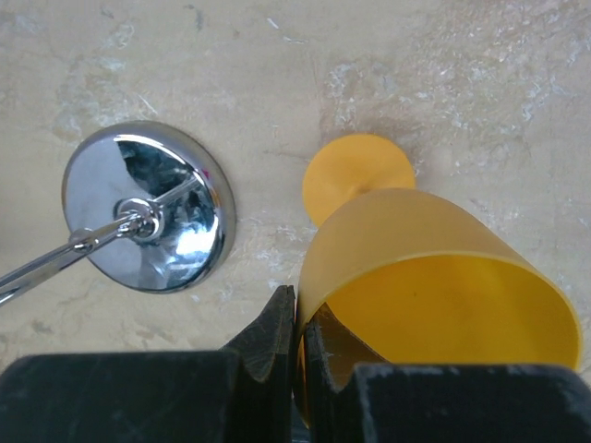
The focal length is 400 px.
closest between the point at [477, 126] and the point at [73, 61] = The point at [477, 126].
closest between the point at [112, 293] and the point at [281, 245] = The point at [281, 245].
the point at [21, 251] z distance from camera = 39 cm.
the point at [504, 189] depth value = 28 cm.
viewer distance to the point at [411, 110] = 28 cm.
